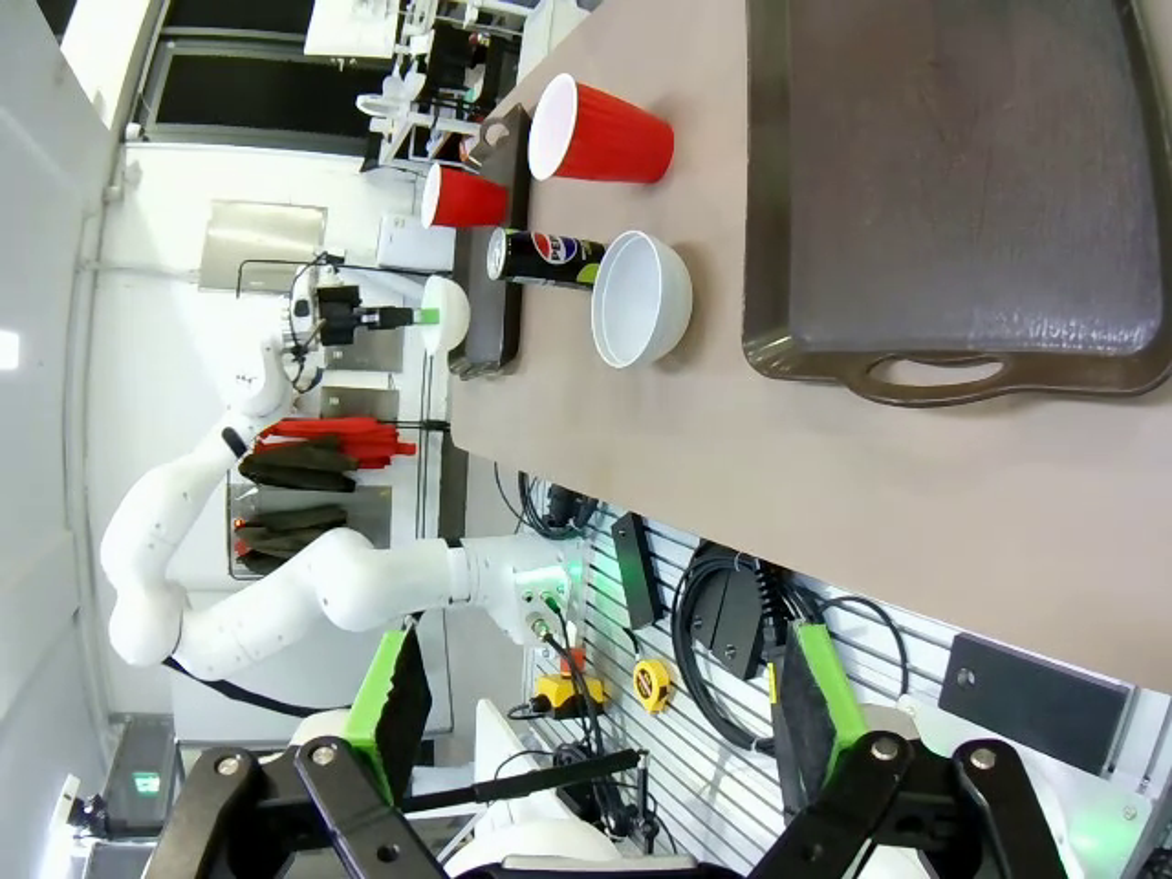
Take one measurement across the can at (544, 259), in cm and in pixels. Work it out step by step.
True size ≈ 4.9 cm
Edge pixels: (542, 283), (548, 234)
Apparent size = √((548 - 542)² + (283 - 234)²) = 49 px
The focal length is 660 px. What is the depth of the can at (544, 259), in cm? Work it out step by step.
Distance = focal length · true size / apparent size = 660 · 4.9 / 49 = 66.0 cm
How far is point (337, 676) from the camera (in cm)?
375.5
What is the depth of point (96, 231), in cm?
283.6
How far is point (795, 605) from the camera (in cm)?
60.2
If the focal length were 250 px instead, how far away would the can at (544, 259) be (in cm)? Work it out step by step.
Distance = focal length · true size / apparent size = 250 · 4.9 / 49 = 25.0 cm
